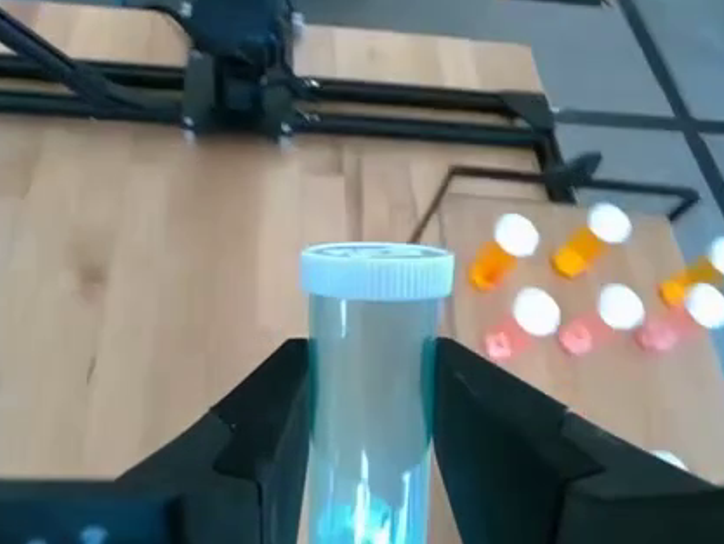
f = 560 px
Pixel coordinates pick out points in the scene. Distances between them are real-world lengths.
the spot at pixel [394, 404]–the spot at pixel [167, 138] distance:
23.3 inches.
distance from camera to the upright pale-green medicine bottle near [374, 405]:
3.7 inches.
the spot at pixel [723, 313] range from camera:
14.8 inches.
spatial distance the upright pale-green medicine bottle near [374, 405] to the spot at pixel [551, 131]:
27.2 inches.
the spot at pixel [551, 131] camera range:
28.2 inches.
